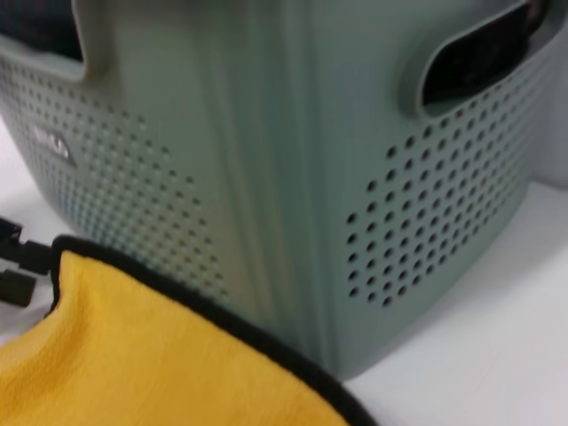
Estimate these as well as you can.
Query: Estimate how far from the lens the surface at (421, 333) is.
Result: approximately 342 millimetres
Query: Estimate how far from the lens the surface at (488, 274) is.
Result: approximately 382 millimetres
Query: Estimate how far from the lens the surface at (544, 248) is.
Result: approximately 399 millimetres
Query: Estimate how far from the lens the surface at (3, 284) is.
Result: approximately 369 millimetres
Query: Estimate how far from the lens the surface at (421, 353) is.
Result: approximately 329 millimetres
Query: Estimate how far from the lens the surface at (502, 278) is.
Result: approximately 378 millimetres
